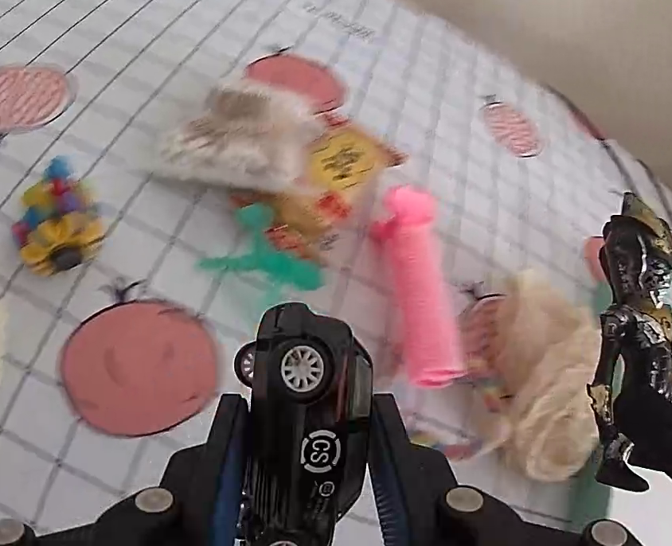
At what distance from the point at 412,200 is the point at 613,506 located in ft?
0.727

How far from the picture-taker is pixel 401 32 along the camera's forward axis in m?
0.388

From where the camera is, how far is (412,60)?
0.368 metres

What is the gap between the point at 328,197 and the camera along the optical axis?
237mm

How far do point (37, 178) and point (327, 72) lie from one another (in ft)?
0.665

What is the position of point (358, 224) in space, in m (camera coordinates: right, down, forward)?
(0.012, -0.026, 0.263)

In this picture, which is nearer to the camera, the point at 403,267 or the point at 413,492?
the point at 413,492

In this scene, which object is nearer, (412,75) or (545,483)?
(545,483)

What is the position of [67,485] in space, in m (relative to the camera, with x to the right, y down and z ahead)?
(-0.099, 0.080, 0.150)

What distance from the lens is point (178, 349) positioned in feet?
0.636

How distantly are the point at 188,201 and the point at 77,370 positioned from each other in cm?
9.7

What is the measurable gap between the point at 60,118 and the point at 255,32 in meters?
0.155

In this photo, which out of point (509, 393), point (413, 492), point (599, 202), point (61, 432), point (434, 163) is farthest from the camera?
point (599, 202)

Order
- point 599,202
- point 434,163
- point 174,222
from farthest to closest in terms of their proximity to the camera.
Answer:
point 599,202
point 434,163
point 174,222

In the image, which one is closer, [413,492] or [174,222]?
[413,492]

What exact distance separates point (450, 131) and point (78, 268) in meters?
0.265

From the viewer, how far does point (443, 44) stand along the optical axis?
0.406m

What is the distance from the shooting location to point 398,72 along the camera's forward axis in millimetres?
352

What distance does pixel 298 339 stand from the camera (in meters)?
0.104

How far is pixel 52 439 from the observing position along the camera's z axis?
156 millimetres

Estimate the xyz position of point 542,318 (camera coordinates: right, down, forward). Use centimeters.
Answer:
(12.6, 2.7, 27.8)

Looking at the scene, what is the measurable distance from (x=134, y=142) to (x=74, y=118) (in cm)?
3.8

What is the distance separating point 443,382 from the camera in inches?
9.16
